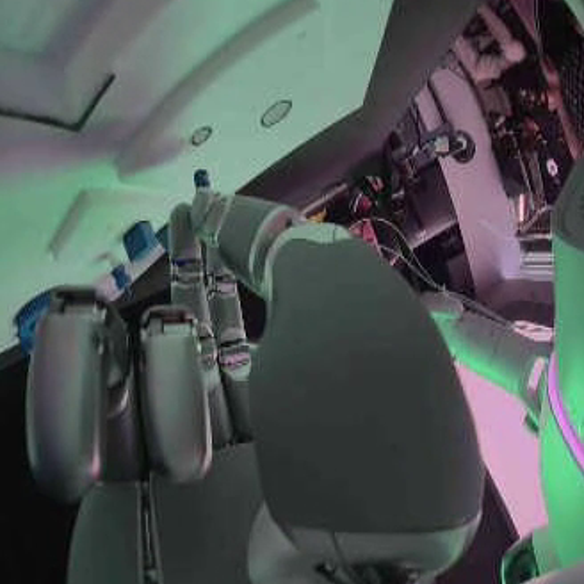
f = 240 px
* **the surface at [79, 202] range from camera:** 8.9 cm
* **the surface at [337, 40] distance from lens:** 10.2 cm
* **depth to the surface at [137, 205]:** 13.2 cm
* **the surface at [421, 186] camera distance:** 122.8 cm
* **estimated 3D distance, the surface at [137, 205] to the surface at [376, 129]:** 34.3 cm
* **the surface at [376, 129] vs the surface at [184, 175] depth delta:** 18.9 cm
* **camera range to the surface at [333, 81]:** 14.2 cm
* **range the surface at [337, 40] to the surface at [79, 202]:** 15.4 cm
